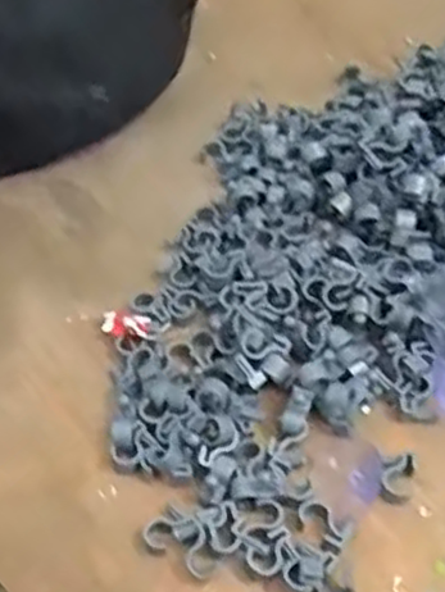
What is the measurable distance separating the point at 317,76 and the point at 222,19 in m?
0.089

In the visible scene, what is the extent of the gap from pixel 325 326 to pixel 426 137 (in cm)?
13.7

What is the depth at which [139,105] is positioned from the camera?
59.6 cm

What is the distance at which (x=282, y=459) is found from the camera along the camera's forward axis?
40.9 cm

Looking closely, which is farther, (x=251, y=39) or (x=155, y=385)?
(x=251, y=39)

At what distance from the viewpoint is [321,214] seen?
0.521 meters

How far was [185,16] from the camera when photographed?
0.628 metres

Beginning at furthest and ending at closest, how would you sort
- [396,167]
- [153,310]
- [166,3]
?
1. [166,3]
2. [396,167]
3. [153,310]

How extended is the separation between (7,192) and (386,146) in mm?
231

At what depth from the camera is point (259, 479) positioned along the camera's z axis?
15.31 inches

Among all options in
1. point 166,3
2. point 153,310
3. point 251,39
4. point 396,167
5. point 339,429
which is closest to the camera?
point 339,429

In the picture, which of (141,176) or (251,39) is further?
(251,39)

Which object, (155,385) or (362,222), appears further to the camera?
(362,222)

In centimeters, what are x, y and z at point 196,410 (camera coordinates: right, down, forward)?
(-1.3, 5.6, 41.0)

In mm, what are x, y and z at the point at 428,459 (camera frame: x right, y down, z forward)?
(99, 80, 418)

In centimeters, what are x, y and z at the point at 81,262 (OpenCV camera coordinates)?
(-8.5, -2.0, 50.8)

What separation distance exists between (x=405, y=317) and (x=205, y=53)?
11.64 inches

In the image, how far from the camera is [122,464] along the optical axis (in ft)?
1.328

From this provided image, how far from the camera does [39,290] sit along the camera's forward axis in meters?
0.493

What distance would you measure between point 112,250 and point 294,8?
0.983 ft

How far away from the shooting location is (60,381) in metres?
0.445

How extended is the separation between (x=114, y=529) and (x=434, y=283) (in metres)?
0.214

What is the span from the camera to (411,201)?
0.501 meters
